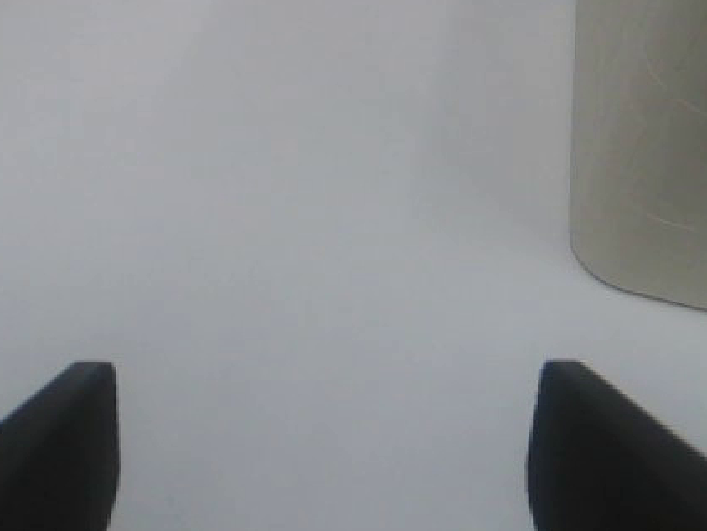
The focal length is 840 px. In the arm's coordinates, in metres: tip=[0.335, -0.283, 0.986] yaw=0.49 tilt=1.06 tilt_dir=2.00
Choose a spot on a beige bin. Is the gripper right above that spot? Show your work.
Beige bin: pixel (694, 149)
Where the gripper would land: below the picture
Offset right in the picture ≈ 0.173 m
Offset up in the picture ≈ 0.186 m
Picture right, in the arm's axes = (cos(yaw), sin(yaw)) = (cos(0.49), sin(0.49)) = (0.882, 0.471)
Picture up, in the arm's axes = (-sin(yaw), cos(yaw)) = (-0.471, 0.882)
Move = offset right × picture right + offset up × picture up = 0.173 × (0.882, 0.471) + 0.186 × (-0.471, 0.882) = (0.065, 0.246) m
Target = tip + move = (0.335, -0.283) + (0.065, 0.246) = (0.400, -0.037) m
Distance to move = √(0.065² + 0.246²) = 0.254 m
Lined up (within 0.02 m)? 0.254 ≥ 0.02, so no
